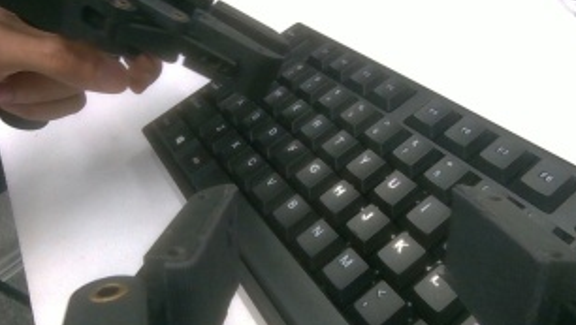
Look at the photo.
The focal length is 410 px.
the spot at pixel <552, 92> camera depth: 203 mm
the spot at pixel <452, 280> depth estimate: 96 mm
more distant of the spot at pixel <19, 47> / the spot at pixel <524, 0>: the spot at pixel <524, 0>
